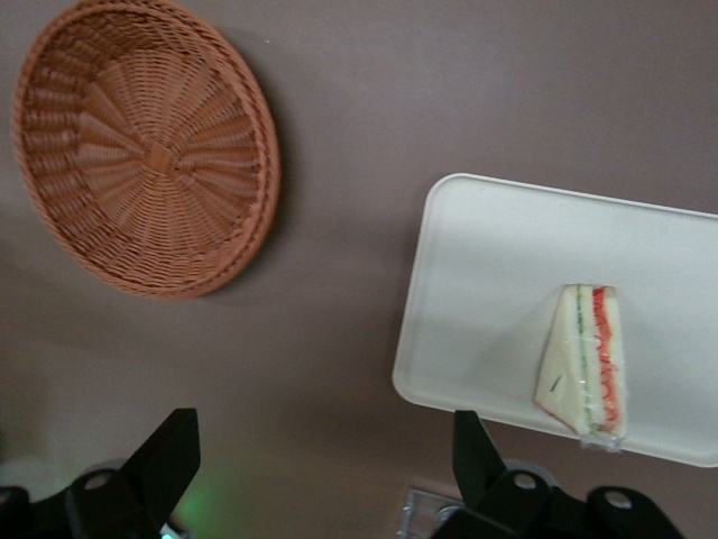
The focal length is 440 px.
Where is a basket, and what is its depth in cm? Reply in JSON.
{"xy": [147, 147], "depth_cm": 46.7}
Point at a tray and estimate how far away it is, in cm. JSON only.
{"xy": [482, 282], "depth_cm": 46.0}
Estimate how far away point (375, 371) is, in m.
0.515
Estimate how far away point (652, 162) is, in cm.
40.0
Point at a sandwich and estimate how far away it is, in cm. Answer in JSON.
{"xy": [586, 362], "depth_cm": 40.4}
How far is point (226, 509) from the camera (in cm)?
62.5
